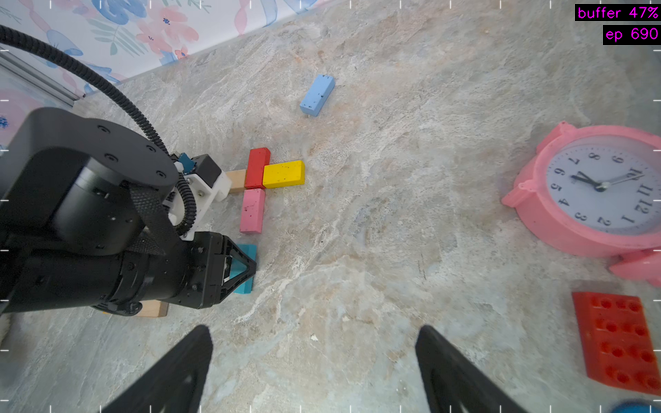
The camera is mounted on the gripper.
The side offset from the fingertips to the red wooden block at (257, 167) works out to 93 millimeters left.
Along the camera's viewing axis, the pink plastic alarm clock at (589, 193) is 208 millimeters out.
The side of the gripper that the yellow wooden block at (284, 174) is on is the left.
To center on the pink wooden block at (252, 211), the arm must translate left.
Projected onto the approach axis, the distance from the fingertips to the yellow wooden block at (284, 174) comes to 259 millimeters.
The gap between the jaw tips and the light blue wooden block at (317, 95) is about 343 millimeters.
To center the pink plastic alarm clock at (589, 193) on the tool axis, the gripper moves 245 millimeters right and 5 millimeters up.
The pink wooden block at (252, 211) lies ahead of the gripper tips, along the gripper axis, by 233 millimeters.
